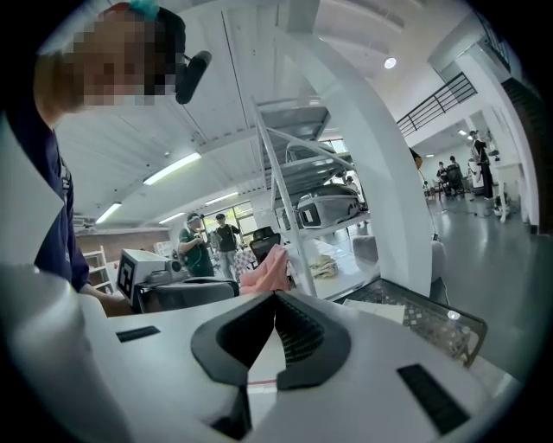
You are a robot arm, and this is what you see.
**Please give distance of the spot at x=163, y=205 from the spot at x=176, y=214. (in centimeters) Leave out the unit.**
51.9

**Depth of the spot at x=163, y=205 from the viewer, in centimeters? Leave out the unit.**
333.7

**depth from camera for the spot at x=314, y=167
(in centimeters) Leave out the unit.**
82.8

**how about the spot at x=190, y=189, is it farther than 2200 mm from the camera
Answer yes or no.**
Yes

